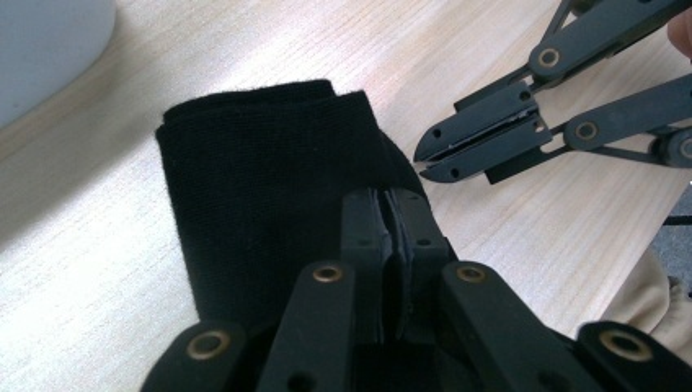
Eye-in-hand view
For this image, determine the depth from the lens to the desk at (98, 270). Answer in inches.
4.2
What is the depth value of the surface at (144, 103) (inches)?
4.6
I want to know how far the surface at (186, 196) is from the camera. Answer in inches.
4.2
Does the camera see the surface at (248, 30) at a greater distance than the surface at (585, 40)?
Yes
